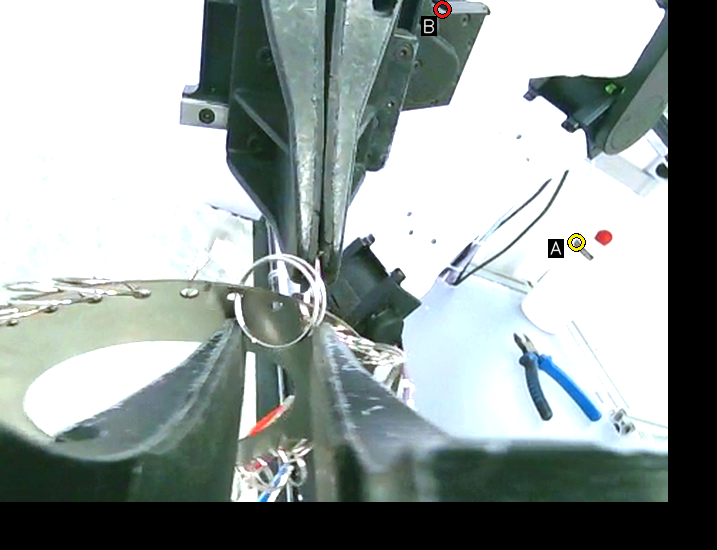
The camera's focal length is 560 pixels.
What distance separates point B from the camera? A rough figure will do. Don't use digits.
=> twenty-nine centimetres
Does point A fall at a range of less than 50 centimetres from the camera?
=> no
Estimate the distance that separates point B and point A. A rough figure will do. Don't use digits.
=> sixty-six centimetres
